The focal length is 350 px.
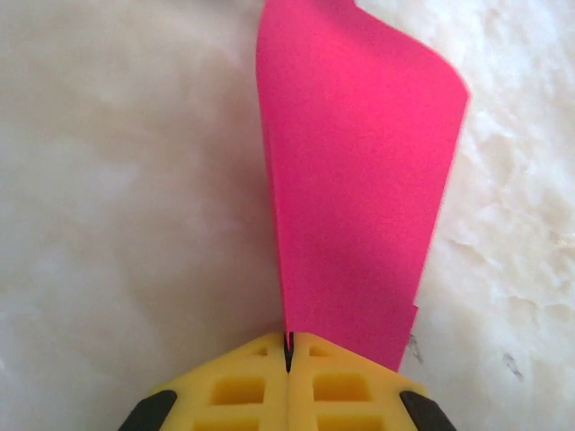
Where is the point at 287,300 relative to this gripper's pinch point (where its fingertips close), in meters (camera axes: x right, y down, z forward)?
(-0.001, -0.011, 0.014)

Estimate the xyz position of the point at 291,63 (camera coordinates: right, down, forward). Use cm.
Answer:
(0.1, -5.4, 12.1)

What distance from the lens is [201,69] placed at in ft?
0.357

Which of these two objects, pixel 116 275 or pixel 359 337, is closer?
pixel 116 275

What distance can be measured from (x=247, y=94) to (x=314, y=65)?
2.8 cm

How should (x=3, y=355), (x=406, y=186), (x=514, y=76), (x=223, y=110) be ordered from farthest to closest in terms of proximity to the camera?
1. (x=514, y=76)
2. (x=406, y=186)
3. (x=223, y=110)
4. (x=3, y=355)

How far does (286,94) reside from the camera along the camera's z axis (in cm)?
11.8

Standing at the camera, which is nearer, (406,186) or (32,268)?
(32,268)

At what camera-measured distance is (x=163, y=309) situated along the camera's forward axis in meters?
0.093

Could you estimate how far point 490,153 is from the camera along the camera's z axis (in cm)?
15.9

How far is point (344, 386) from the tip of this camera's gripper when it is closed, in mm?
25

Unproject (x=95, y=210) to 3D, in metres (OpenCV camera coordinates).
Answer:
(-0.049, -0.002, 0.090)

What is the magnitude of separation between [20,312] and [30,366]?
1.3 cm

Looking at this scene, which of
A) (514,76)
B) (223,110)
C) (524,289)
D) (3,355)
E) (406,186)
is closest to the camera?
(3,355)

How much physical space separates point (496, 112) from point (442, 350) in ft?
0.375

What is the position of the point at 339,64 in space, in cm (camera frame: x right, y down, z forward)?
(1.9, -5.6, 12.8)

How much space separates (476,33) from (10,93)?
0.191 meters

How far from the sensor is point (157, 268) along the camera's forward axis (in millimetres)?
94

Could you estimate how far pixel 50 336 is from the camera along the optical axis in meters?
0.082

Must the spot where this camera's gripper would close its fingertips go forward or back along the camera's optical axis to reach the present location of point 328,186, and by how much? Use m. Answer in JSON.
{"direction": "forward", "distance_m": 0.026}

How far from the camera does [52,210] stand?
3.40 inches

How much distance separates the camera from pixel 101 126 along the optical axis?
0.309ft

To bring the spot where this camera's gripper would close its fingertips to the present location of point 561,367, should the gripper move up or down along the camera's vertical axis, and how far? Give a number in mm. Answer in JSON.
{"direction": "down", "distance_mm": 31}

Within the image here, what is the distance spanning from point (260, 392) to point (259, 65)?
98 mm

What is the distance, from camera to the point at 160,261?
95 millimetres

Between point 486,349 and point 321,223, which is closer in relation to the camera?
point 321,223

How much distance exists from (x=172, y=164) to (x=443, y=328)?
0.365 ft
